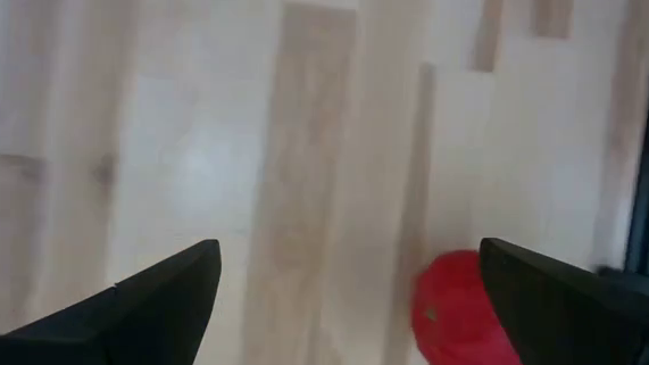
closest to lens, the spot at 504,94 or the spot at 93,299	the spot at 93,299
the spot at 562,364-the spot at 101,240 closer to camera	the spot at 562,364
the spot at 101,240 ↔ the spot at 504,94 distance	263 mm
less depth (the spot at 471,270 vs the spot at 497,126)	the spot at 471,270
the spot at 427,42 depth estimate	226 mm
